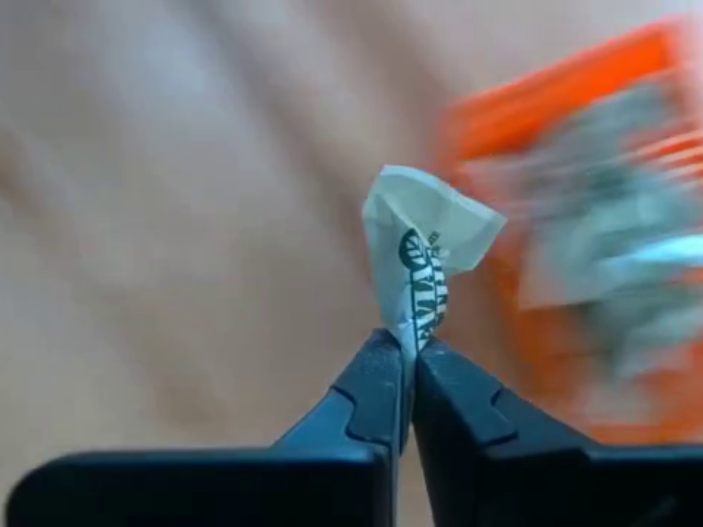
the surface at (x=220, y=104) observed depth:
20.1 centimetres.
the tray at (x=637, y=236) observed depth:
17.8 centimetres.
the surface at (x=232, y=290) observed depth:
19.7 centimetres.
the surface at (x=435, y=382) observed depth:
7.9 centimetres.
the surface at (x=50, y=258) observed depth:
18.6 centimetres.
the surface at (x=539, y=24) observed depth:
23.1 centimetres.
